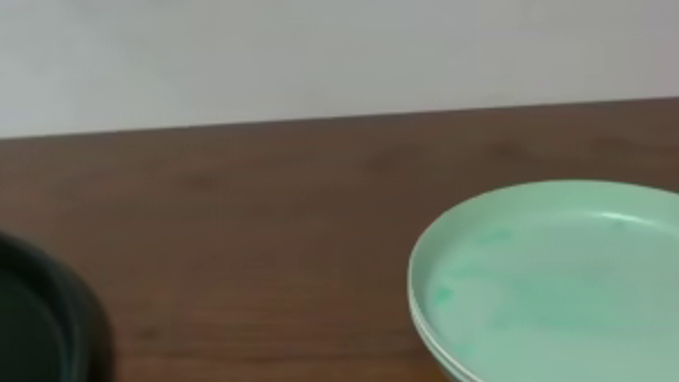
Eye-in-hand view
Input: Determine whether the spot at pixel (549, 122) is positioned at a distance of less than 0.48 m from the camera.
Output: no
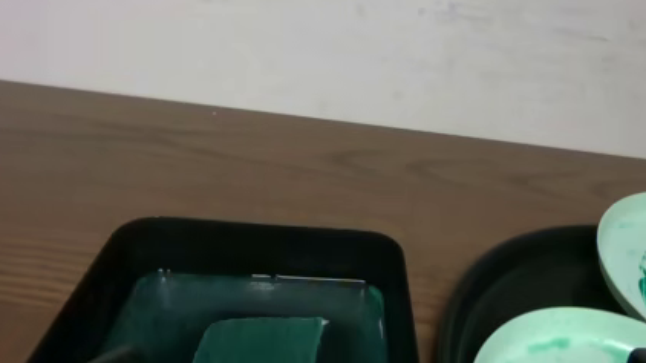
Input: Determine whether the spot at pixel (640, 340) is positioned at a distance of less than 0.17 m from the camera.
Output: no
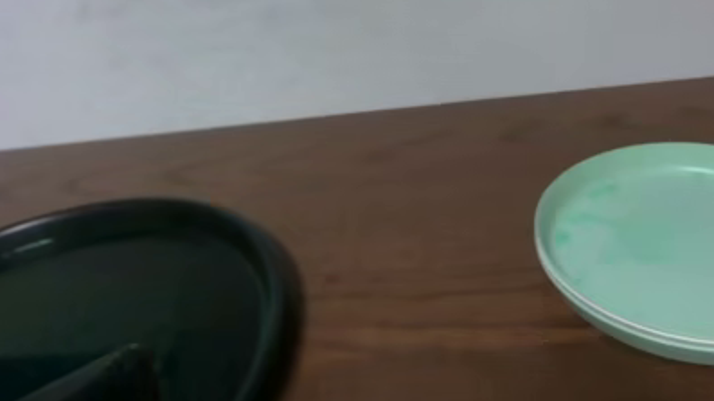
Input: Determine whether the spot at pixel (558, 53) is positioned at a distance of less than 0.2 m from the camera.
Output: no
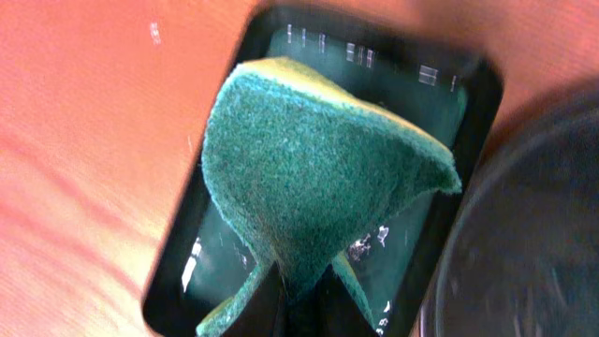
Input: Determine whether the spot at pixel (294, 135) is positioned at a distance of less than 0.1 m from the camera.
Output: yes
